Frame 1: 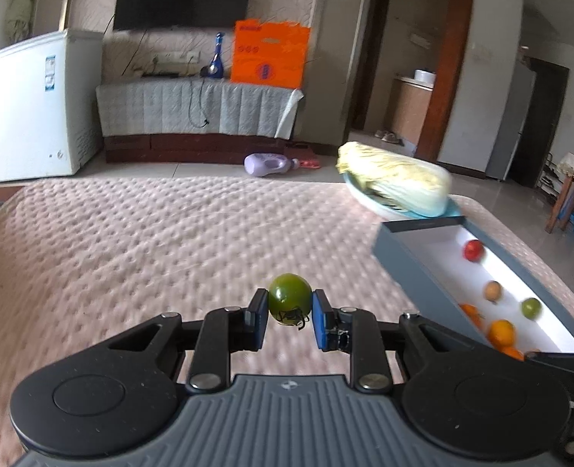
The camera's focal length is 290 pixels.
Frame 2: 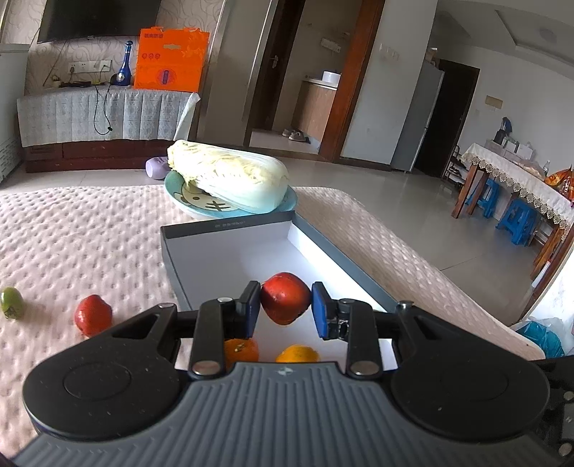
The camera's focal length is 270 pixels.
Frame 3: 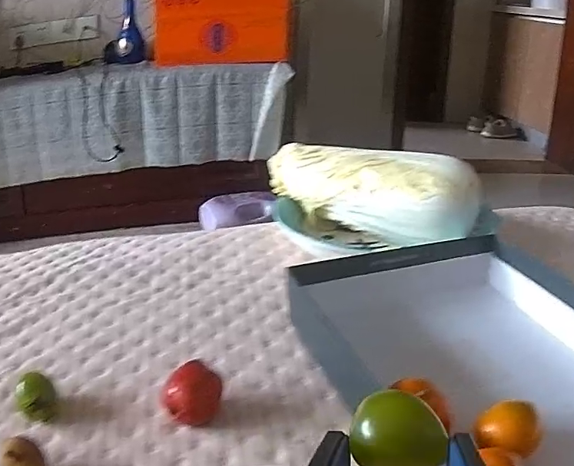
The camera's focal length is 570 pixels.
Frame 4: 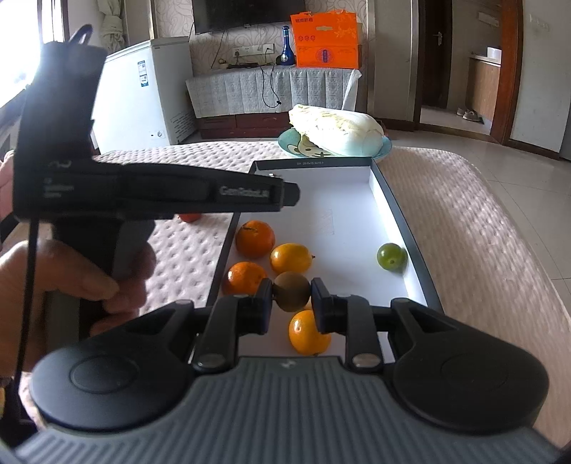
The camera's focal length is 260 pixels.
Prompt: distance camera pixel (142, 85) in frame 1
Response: 1.32 meters

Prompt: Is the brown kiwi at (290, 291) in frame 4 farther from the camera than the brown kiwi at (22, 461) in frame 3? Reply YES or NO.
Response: NO

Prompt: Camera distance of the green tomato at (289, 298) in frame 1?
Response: 0.15 meters

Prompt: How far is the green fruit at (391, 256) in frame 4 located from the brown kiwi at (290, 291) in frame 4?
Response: 0.15 meters

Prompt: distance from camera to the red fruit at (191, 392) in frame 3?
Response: 0.30 meters

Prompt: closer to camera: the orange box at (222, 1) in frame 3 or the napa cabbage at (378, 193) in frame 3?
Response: the napa cabbage

